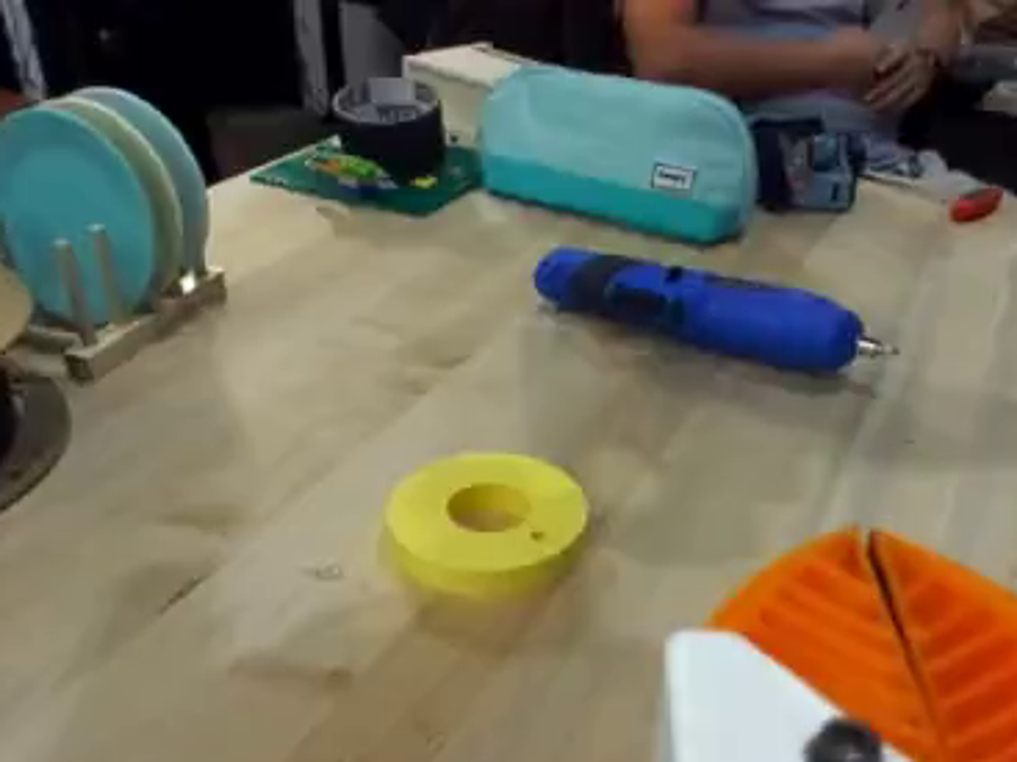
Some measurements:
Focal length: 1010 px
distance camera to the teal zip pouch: 76.8 cm
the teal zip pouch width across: 10.6 cm
